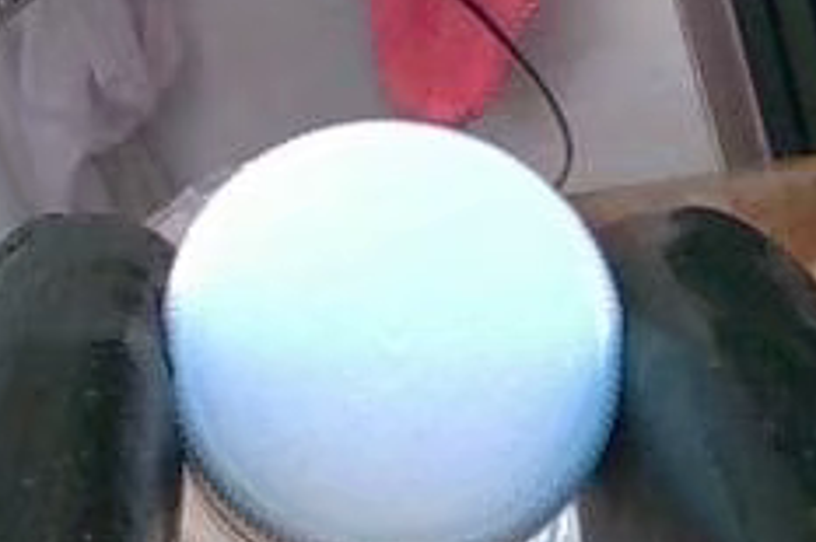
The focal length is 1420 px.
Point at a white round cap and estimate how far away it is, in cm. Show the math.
Pixel: (393, 323)
Endpoints: (173, 353), (618, 353)
Span in pixels = 618 - 173 = 445 px
Real span ~ 2.7 cm
Depth = focal length * real span / span in pixels = 1420 * 2.7 / 445 = 8.6 cm
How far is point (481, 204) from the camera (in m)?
0.09
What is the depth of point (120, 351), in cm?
8.3
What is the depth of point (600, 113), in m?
0.96
